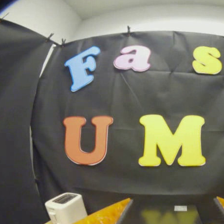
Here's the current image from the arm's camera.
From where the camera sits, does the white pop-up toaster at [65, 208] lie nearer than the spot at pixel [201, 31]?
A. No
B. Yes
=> B. Yes
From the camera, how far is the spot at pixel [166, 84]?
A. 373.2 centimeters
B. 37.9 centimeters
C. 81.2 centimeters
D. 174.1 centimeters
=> C. 81.2 centimeters
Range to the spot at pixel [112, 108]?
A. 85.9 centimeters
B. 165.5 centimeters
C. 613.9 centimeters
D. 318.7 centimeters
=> A. 85.9 centimeters
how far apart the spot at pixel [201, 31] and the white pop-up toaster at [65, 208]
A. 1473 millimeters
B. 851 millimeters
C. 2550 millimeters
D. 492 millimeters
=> A. 1473 millimeters
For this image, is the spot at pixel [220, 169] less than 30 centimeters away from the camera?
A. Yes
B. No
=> B. No
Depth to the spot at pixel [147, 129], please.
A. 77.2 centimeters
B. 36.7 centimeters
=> A. 77.2 centimeters
